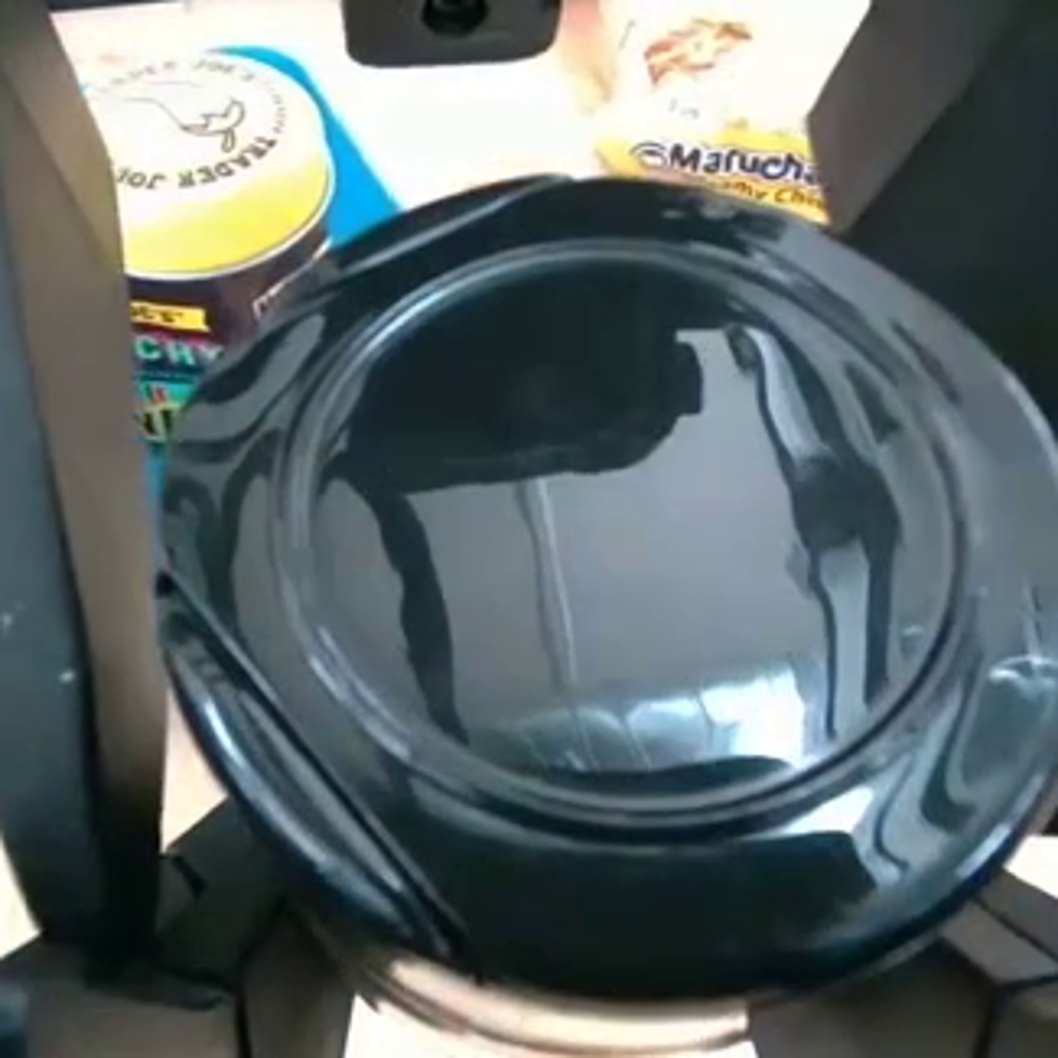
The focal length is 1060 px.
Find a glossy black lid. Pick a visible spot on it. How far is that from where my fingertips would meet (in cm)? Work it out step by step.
Where the fingertips would meet: at (546, 772), depth ≈ 10.9 cm
Glossy black lid: at (633, 607), depth ≈ 6.2 cm
Ahead = object depth - fingertip depth = 6.2 - 10.9 = -4.7 cm
Right of the fingertips ≈ 0.0 cm
Down from the fingertips ≈ -1.8 cm
Total distance = sqrt(ahead^2 + right^2 + down^2) = sqrt((-4.7)^2 + 0.0^2 + (-1.8)^2) = 5.0 cm
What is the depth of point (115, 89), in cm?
18.4
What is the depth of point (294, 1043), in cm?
7.2
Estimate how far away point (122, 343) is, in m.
0.082
